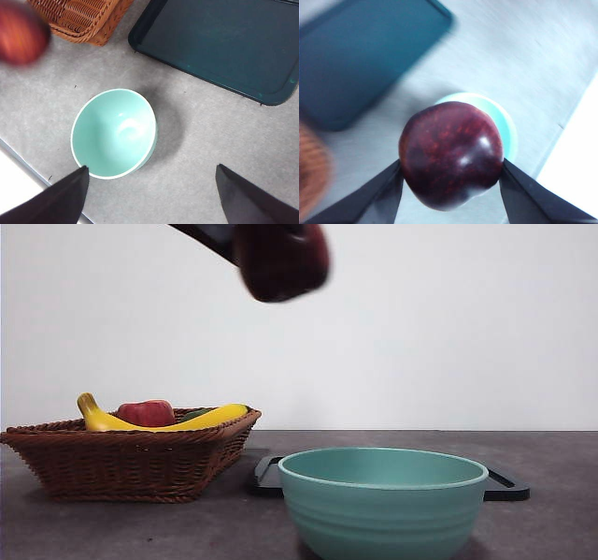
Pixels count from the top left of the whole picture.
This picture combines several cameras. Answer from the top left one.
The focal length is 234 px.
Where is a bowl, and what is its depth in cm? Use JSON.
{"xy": [114, 133], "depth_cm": 34.0}
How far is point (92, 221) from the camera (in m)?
0.33
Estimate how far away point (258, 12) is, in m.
0.34
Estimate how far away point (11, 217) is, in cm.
7.5
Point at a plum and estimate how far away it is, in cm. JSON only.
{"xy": [10, 31], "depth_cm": 16.6}
